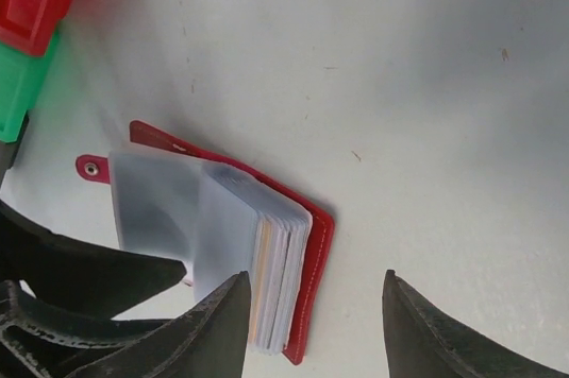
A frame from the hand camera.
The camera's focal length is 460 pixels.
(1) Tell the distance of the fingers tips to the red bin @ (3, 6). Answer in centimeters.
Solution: About 30.7 cm
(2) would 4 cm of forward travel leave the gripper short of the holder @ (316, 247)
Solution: Yep
